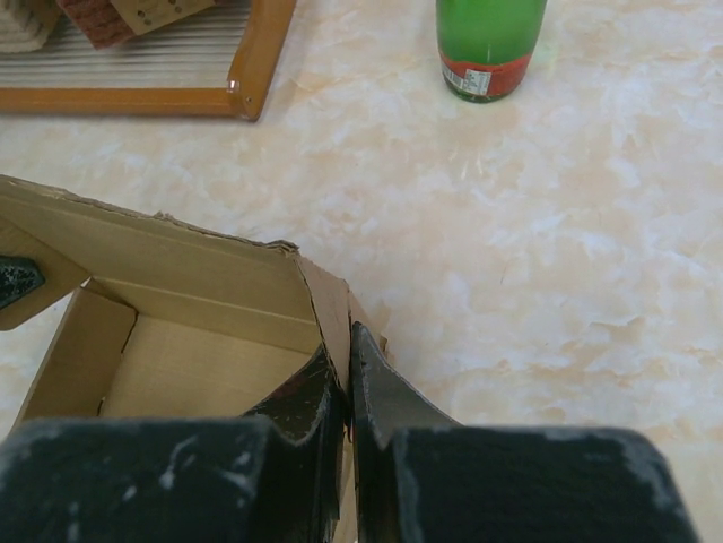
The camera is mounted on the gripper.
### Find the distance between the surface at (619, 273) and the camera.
~10.3in

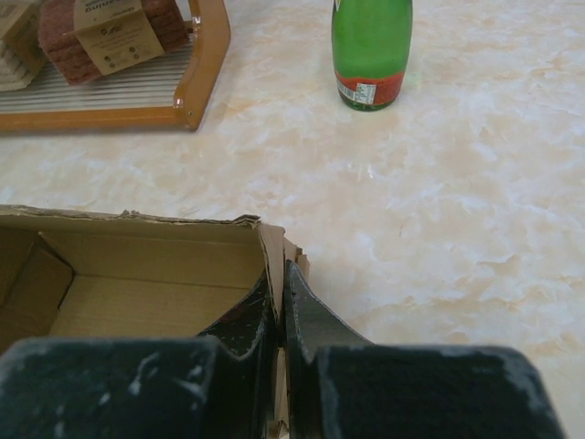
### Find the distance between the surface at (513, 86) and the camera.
~13.5in

